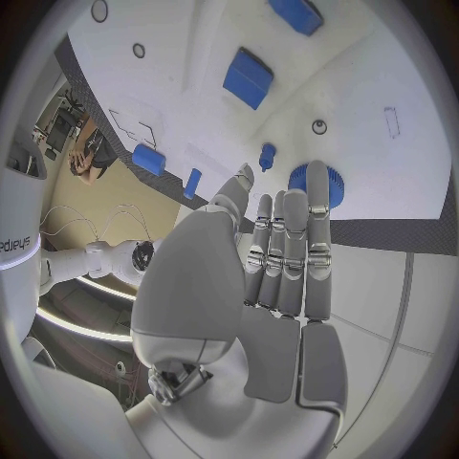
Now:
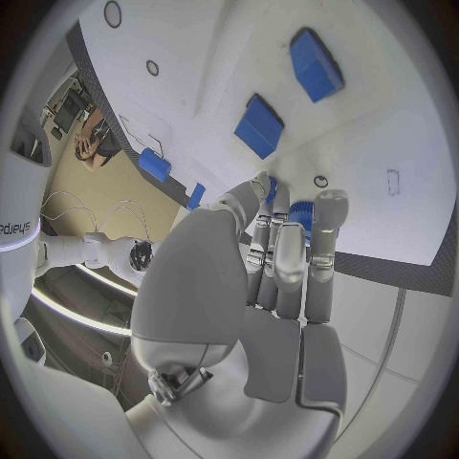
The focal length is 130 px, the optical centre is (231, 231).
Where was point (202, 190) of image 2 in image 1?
[198, 175]
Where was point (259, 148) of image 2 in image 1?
[251, 96]
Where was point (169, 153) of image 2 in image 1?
[162, 142]
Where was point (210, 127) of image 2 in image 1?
[200, 99]
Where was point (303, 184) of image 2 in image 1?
[300, 140]
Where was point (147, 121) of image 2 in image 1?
[137, 110]
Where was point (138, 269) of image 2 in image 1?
[141, 269]
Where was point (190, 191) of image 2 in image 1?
[186, 179]
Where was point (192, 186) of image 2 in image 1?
[188, 174]
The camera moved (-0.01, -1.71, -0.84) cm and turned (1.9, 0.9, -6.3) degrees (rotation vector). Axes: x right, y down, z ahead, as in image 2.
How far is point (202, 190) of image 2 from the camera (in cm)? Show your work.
Same point in image 1: (198, 175)
Lens distortion: too large to triangulate
Depth by eye ≈ 19.4 cm
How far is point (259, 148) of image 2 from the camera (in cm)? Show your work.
Same point in image 1: (251, 96)
Lens distortion: too large to triangulate
Depth by eye ≈ 6.4 cm
